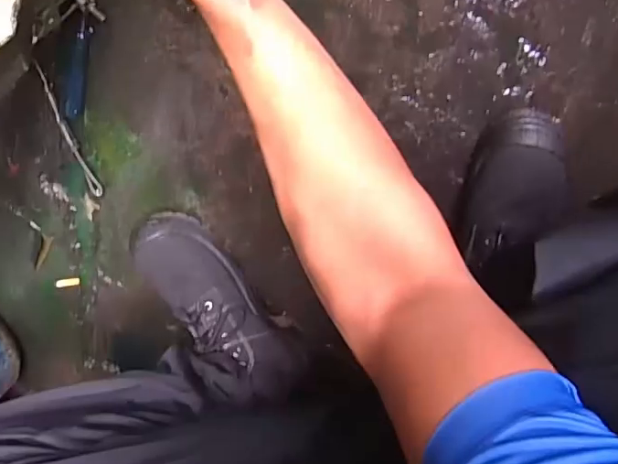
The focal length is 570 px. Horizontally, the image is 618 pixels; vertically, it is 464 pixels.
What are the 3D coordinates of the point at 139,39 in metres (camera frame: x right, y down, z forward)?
(-0.168, -0.199, 0.539)

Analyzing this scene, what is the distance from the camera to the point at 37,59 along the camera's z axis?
564 mm

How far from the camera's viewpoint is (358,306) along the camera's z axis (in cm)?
32.9

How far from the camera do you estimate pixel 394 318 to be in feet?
1.022

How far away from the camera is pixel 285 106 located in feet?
1.069

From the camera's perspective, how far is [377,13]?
0.491 m

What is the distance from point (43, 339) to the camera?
0.849 meters

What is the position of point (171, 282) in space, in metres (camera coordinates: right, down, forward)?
(-0.154, 0.058, 0.628)

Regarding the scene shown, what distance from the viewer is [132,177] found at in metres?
0.633

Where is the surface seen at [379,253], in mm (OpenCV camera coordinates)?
(40, 12, 317)

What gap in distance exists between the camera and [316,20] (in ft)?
1.669

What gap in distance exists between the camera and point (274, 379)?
0.630m
